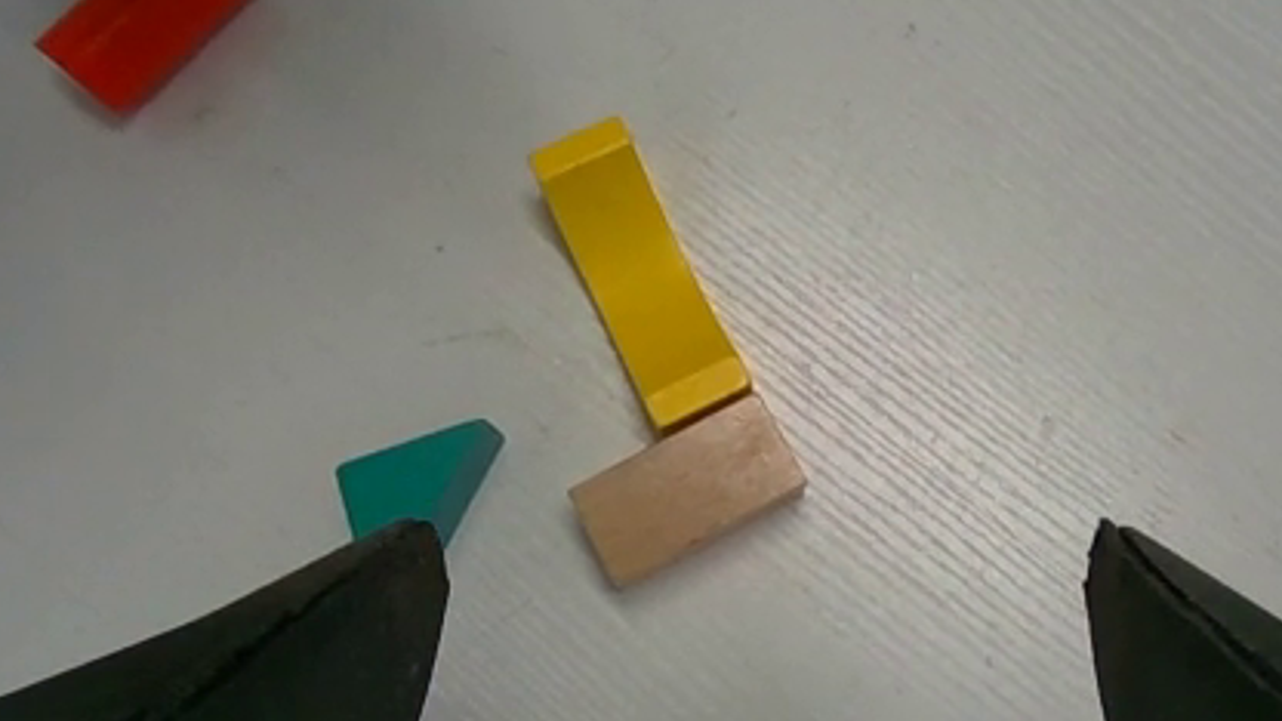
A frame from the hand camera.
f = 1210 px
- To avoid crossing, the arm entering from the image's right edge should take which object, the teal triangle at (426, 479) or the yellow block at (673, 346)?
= the yellow block
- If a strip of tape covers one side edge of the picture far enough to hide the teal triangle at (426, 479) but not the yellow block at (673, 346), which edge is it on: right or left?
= left
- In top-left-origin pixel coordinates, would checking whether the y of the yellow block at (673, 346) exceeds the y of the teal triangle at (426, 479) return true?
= no
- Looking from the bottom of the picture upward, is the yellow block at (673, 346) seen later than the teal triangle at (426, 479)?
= yes
